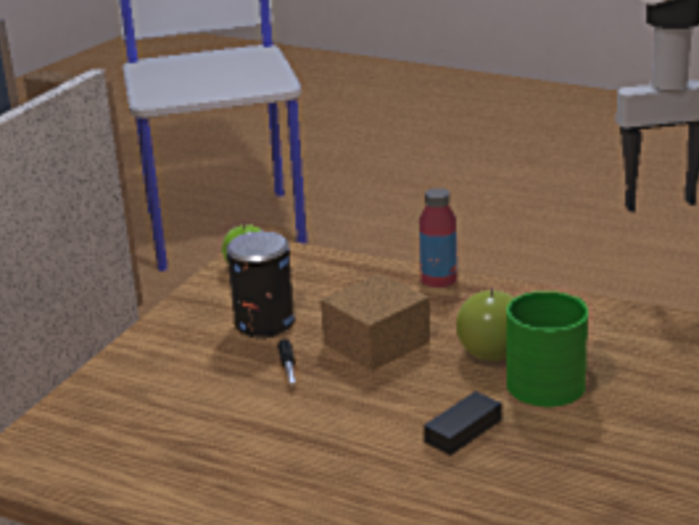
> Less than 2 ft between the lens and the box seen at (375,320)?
No
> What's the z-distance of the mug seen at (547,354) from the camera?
The depth is 4.1 ft.
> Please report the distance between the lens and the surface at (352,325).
4.5 ft from the camera.
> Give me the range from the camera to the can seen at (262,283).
4.6 ft.
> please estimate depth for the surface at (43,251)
It's 5.4 ft away.
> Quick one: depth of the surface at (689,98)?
Approximately 4.7 ft.
